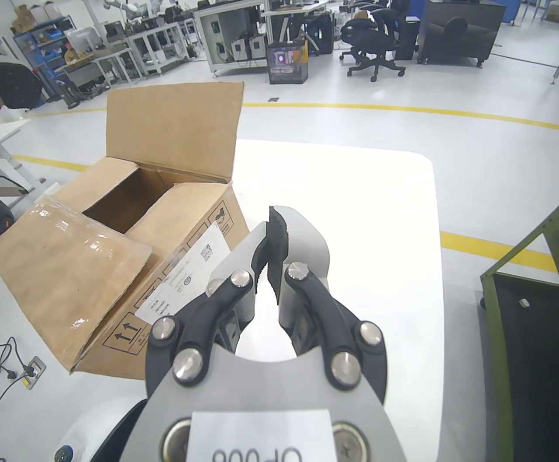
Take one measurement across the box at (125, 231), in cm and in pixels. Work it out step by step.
True size ≈ 32.5 cm
Endpoints: (46, 342), (234, 82)
Size in the image = √((234 − 46)² + (342 − 82)²) = 321 px
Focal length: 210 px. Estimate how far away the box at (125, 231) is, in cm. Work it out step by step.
Depth = focal length × true size ÷ size in the image = 210 × 32.5 ÷ 321 = 21.3 cm
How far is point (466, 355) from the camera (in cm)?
67.3
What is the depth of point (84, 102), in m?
3.923
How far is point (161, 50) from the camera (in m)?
3.804
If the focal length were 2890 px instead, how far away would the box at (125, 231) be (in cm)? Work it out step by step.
Depth = focal length × true size ÷ size in the image = 2890 × 32.5 ÷ 321 = 292.6 cm
